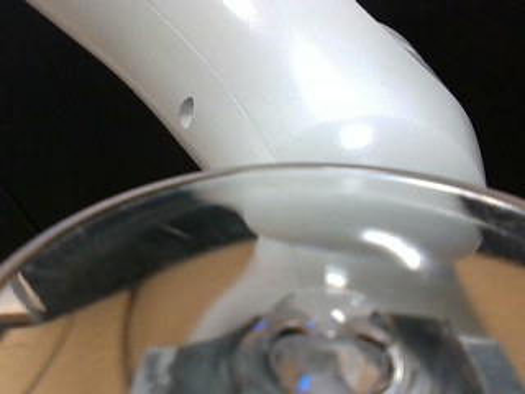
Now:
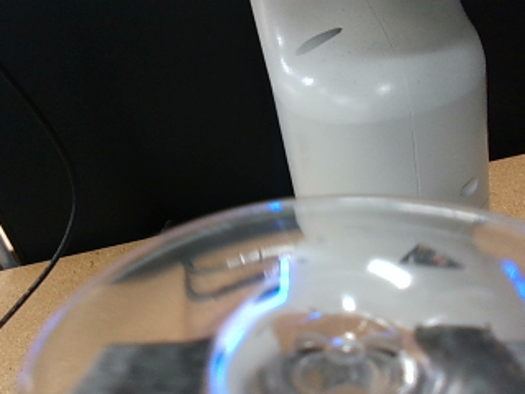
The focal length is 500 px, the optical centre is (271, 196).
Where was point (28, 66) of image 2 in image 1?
[52, 153]
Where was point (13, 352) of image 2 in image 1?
out of view
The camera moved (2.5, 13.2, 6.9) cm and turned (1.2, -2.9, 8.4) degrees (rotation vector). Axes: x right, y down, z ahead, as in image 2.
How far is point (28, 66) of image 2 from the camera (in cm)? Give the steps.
Match in image 1: (52, 153)
Lens distortion: small
Corrected for the turn = (52, 153) rotated by (-1.2, 2.9, -8.4) degrees = (79, 194)
Shift in y = 194 − 66 = 128 px
Pixels from centre = 194 − 196 = -2 px
Depth = (focal length × move down − pixels from centre × move ahead) / shift = (500 × 13.2 − (-2) × 6.9) / 128 = (6600 − (-13.8)) / 128 = 6613.8 / 128 = 51.7 cm
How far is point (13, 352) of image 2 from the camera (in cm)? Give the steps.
Match in image 1: out of view, so can't triangulate
Depth by eye ≈ 48.3 cm
